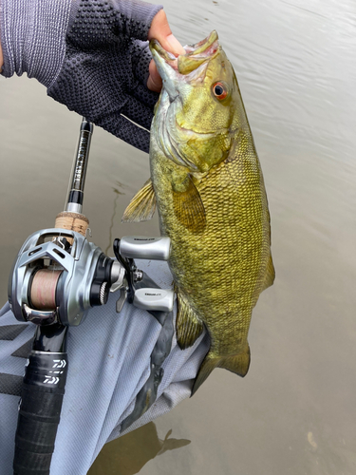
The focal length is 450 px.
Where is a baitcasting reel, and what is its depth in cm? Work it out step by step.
Position in the image: (81, 275)
Opposite edges: (10, 283), (168, 256)
Apparent span = √((168 − 10)² + (283 − 256)²) = 160 px
Actual span ≈ 11.0 cm
Distance from the camera = focal length × actual span / apparent span = 450 × 11.0 / 160 = 30.9 cm
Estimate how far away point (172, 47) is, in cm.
36.5
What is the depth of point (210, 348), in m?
0.407
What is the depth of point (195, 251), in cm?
37.9
